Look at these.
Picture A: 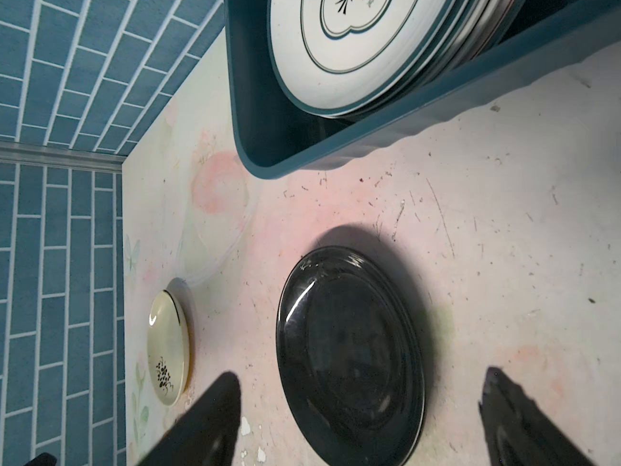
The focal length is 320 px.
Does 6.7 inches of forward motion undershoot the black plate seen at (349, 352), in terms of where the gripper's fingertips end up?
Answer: nope
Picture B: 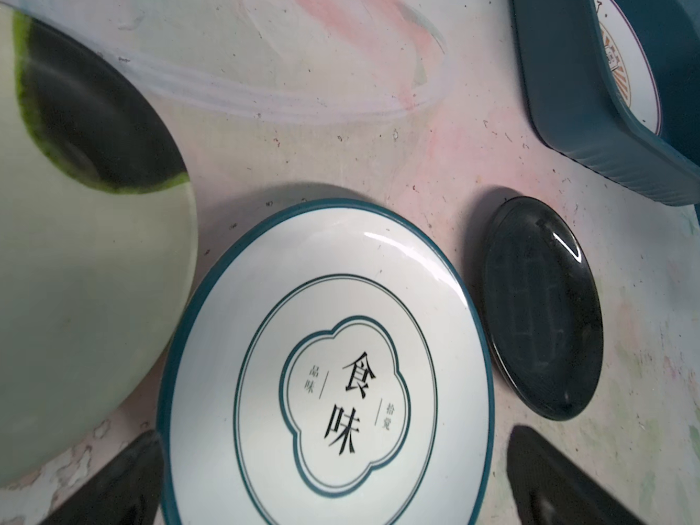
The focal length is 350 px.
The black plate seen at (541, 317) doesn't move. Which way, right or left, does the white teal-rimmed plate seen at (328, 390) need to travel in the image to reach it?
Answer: right
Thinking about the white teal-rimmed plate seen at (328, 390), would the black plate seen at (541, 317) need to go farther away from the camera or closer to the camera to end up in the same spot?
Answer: closer
